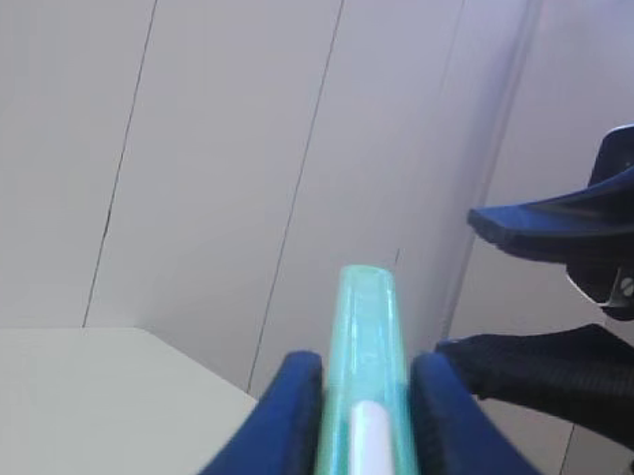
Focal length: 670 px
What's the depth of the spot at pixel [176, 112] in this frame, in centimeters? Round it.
110 cm.

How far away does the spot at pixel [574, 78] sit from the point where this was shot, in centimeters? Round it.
160 cm.

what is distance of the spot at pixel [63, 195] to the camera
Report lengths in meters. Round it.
1.02 m.

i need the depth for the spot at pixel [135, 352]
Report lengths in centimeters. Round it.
110 cm.

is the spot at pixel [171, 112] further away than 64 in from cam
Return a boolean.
False

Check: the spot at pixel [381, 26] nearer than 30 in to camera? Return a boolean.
False

